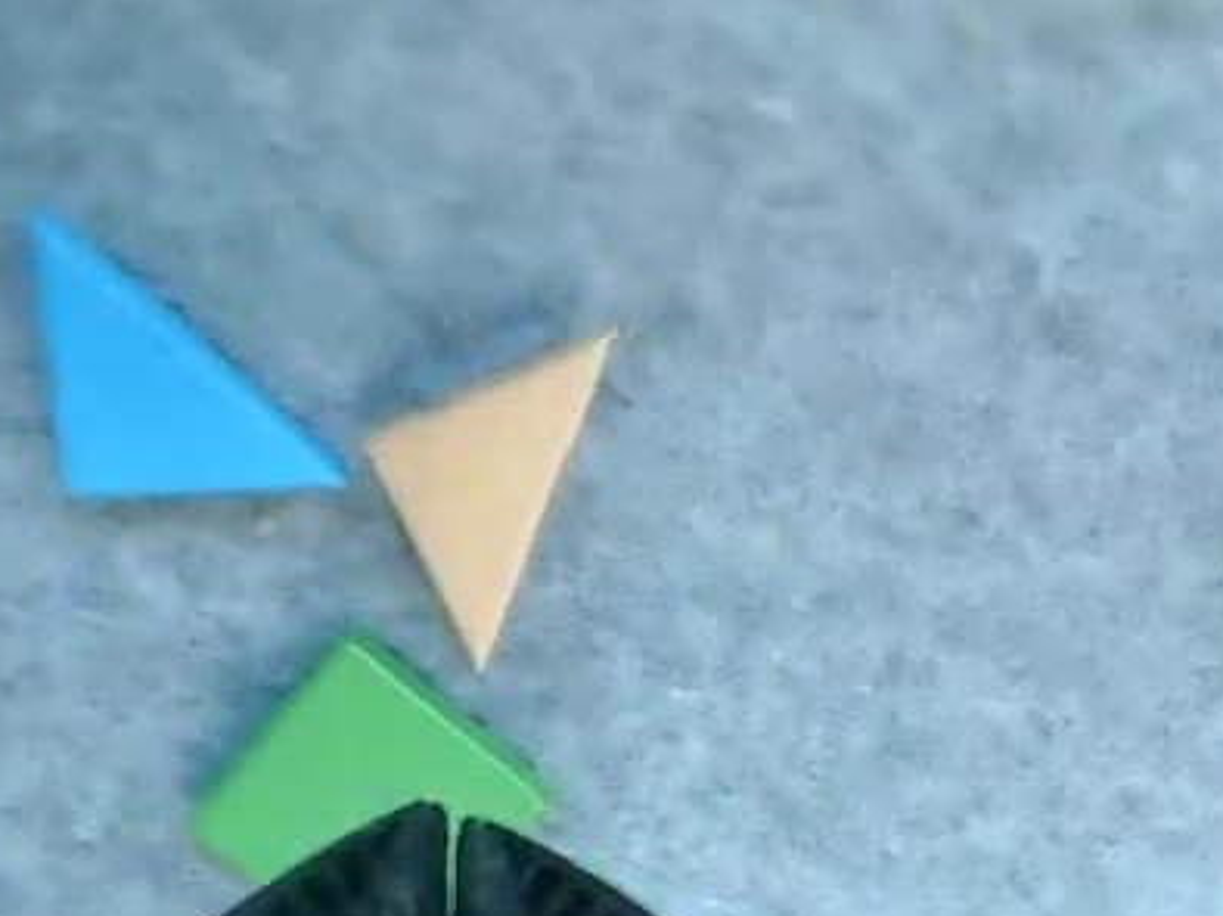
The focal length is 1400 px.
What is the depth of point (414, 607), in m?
0.188
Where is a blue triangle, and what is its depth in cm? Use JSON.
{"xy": [141, 408], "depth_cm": 16.9}
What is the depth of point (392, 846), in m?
0.116
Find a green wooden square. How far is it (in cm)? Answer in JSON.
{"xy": [339, 756], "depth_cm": 18.3}
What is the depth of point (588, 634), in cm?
19.0
